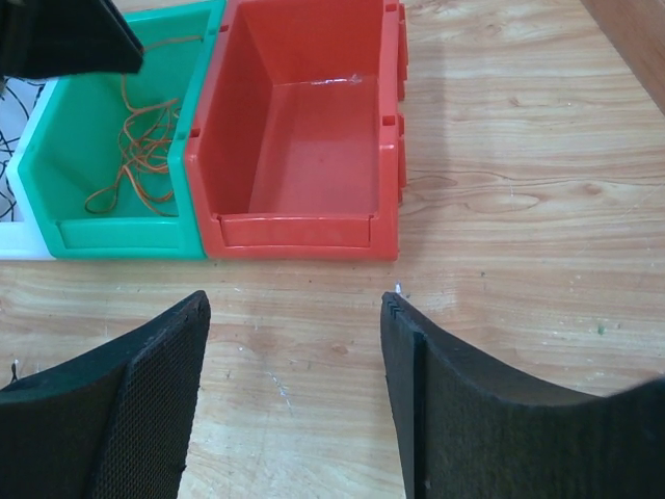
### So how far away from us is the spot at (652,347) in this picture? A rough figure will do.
9 inches

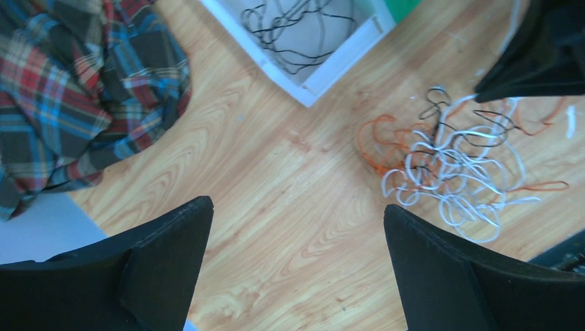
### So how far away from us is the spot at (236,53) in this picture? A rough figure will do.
14 inches

